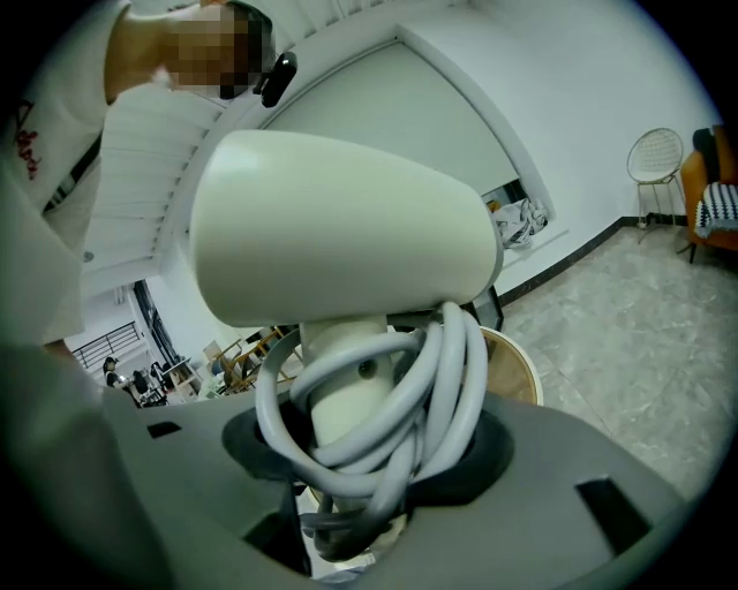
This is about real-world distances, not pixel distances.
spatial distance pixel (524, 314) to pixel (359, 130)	187.7 cm
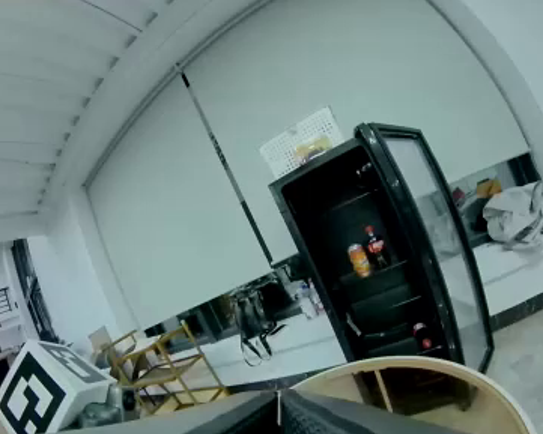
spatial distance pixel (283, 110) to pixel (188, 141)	76.7 cm
